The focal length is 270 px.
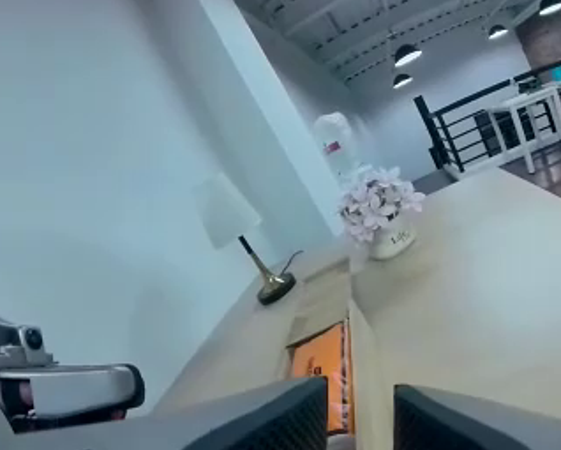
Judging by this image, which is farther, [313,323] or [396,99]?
[396,99]

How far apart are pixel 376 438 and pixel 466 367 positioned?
131 millimetres

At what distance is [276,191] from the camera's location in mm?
1378

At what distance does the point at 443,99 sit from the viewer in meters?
4.260

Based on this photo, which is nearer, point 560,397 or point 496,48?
point 560,397

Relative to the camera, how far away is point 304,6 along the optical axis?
9.125 ft

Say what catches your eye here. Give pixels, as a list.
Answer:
- container (360, 334)

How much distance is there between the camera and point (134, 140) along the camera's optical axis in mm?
958

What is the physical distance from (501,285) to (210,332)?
83.4cm

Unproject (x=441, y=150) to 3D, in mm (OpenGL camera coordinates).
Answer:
(2355, 1191, -3473)

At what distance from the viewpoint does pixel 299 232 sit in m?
1.394

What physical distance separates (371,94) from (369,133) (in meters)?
0.769

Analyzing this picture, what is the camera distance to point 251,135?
4.354 ft

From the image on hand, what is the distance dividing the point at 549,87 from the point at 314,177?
248.7cm

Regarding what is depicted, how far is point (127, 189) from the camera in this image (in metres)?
0.860

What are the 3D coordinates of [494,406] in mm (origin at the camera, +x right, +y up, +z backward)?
(66, -60, -56)

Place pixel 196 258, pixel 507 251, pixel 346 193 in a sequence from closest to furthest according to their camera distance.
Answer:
pixel 507 251 < pixel 346 193 < pixel 196 258

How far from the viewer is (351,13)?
136.50 inches
